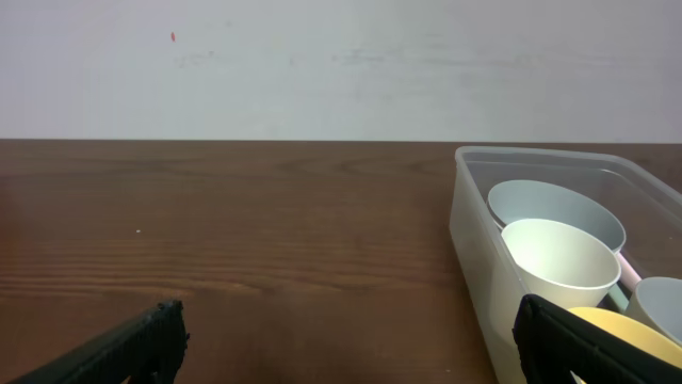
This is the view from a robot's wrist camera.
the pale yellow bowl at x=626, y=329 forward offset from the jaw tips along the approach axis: 7.0 cm
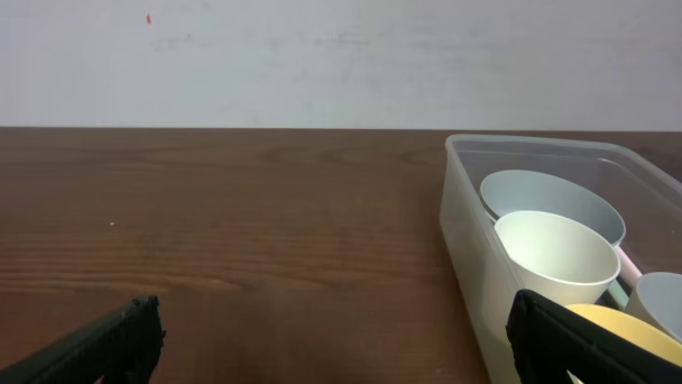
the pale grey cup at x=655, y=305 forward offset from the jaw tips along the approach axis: 8.6 cm
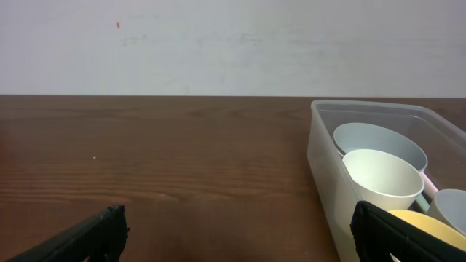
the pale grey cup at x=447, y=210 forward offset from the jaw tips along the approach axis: 8.8 cm
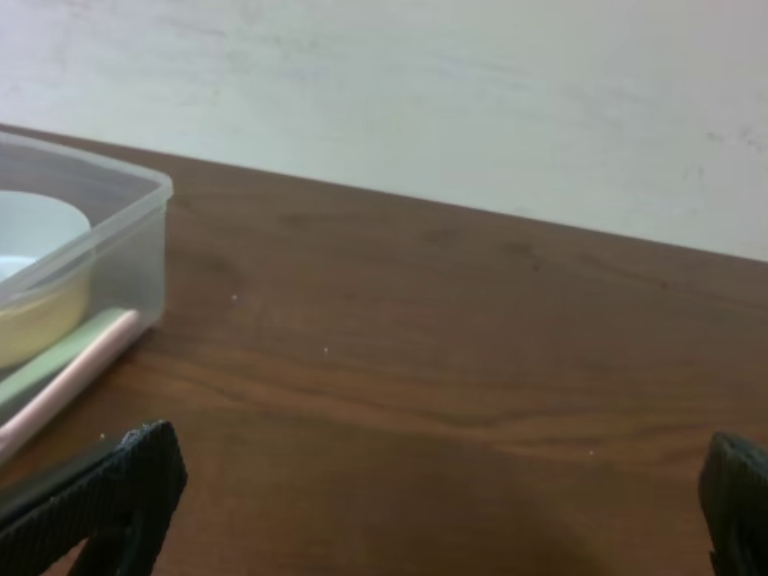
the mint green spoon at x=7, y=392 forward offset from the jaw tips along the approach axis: 14.3 cm
